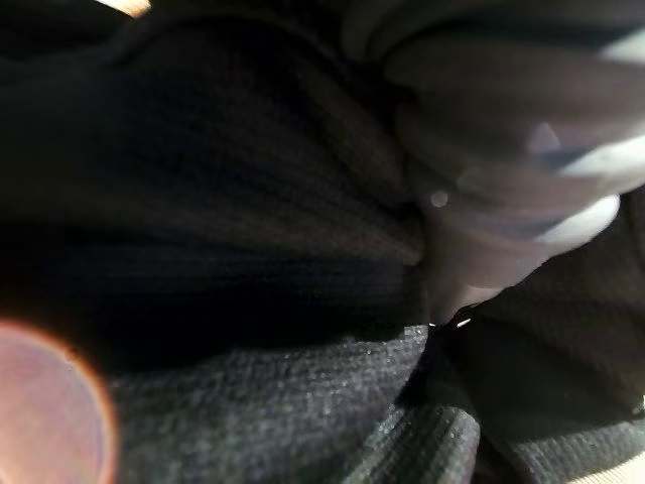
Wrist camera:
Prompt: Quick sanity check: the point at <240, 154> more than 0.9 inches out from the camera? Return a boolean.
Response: True

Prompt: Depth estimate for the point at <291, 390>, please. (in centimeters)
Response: I'd estimate 5.5 centimeters.

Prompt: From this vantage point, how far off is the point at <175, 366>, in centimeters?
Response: Roughly 5.0 centimeters from the viewpoint.

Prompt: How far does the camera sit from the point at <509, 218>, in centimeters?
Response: Roughly 6.1 centimeters from the viewpoint.

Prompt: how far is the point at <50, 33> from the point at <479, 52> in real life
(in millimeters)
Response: It's about 118 millimeters.

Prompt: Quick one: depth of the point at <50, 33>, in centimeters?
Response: 9.1 centimeters from the camera.

